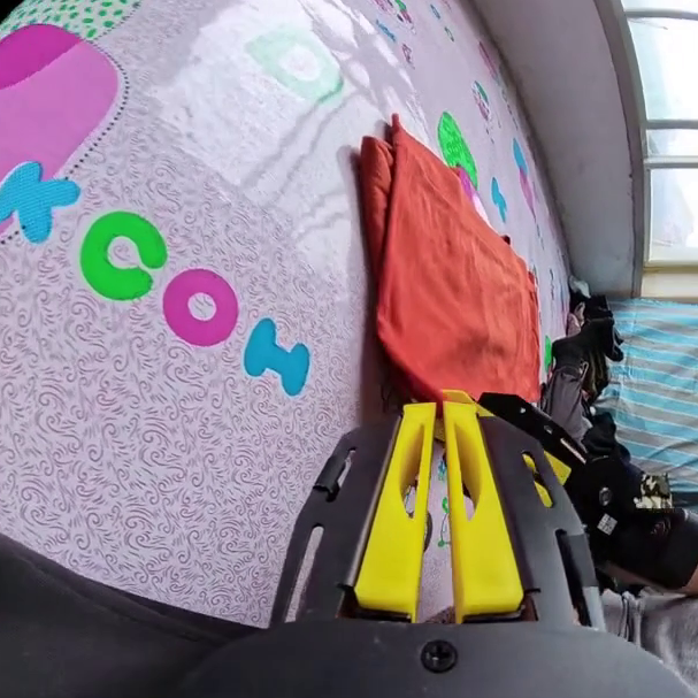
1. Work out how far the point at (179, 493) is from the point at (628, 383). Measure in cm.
roughly 192.8 cm
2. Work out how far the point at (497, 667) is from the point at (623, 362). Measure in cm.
roughly 197.5 cm
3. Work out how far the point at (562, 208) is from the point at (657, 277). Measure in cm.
roughly 96.2 cm
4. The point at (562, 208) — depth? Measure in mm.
roughly 1314 mm
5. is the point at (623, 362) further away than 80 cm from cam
yes
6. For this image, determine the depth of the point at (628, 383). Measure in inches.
roughly 50.5 in
